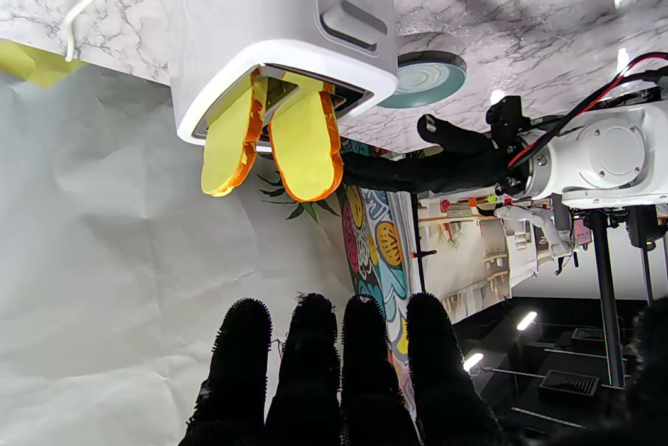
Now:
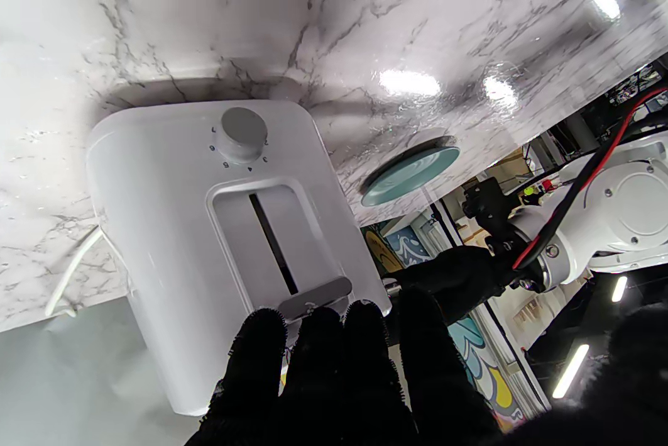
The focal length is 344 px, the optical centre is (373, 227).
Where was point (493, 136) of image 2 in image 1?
[493, 90]
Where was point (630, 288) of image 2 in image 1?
[535, 324]
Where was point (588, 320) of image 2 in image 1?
[490, 338]
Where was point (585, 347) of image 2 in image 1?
[480, 356]
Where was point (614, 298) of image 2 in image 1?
[520, 327]
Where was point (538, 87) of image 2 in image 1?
[549, 51]
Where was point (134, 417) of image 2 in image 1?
[70, 213]
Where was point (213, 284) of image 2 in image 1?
out of view
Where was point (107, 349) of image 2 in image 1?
[63, 141]
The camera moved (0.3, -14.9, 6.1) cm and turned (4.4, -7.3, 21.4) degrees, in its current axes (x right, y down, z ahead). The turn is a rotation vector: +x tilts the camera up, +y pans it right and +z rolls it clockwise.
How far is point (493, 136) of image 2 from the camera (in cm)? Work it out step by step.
In image 1: (493, 90)
Lens distortion: small
Corrected for the turn = (493, 90) rotated by (-4.4, 7.3, -21.4) degrees = (483, 72)
Disparity in y = 72 − 136 = -64 px
Pixels from centre = 72 − 227 = -155 px
Depth = (focal length × move down − pixels from centre × move ahead) / disparity = (344 × (-14.9) − (-155) × 6.1) / (-64) = (-5125.6 − (-945.5)) / (-64) = -4180.1 / (-64) = 65.3 cm
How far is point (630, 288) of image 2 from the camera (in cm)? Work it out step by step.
In image 1: (535, 324)
Lens distortion: small
Corrected for the turn = (535, 324) rotated by (-4.4, 7.3, -21.4) degrees = (628, 280)
Disparity in y = 280 − 288 = -8 px, too small to triangulate
Estimated depth ≈ 458.3 cm
